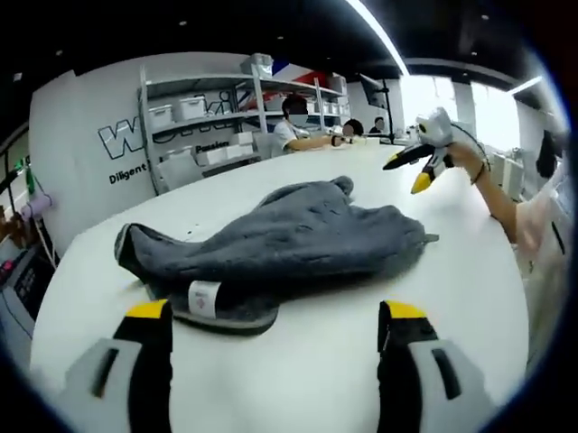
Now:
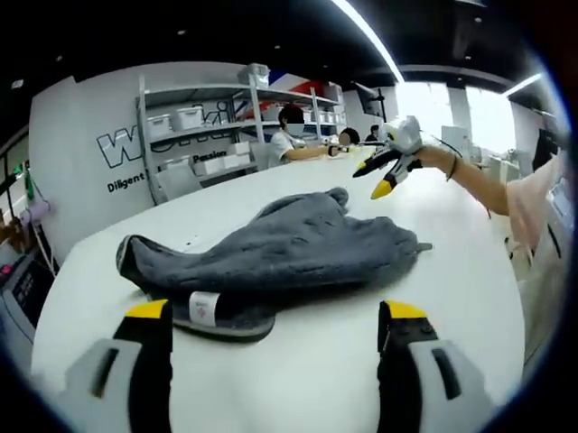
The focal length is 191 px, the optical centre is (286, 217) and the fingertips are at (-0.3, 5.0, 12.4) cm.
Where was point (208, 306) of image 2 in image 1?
[208, 296]
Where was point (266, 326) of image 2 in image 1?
[269, 317]
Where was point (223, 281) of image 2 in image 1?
[224, 270]
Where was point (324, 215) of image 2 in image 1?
[329, 203]
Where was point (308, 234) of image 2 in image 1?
[312, 221]
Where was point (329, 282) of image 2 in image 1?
[335, 272]
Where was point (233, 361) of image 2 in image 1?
[233, 354]
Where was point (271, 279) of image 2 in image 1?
[275, 267]
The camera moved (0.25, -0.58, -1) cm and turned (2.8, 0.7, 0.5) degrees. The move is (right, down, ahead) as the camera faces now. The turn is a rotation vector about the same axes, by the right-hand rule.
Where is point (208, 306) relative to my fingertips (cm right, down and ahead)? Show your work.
Same point in image 1: (208, 296)
Lens distortion: too large to triangulate
Depth by eye ≈ 16.4 cm
Right of the camera ≈ -7.8 cm
Down from the camera ≈ 8.9 cm
From the fingertips = (right, down, depth) - fingertips = (-7.8, 8.9, 16.4) - (-0.3, 5.0, 12.4) = (-7.5, 3.9, 4.0) cm
Would closing now pinch that exact spot? no
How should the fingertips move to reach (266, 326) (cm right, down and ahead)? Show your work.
Same point in image 1: (269, 317)
Lens distortion: too large to triangulate
Depth by eye ≈ 17.1 cm
Right of the camera ≈ -2.0 cm
Down from the camera ≈ 11.1 cm
From the fingertips = (right, down, depth) - fingertips = (-2.0, 11.1, 17.1) - (-0.3, 5.0, 12.4) = (-1.7, 6.1, 4.7) cm
Would closing now pinch that exact spot? no
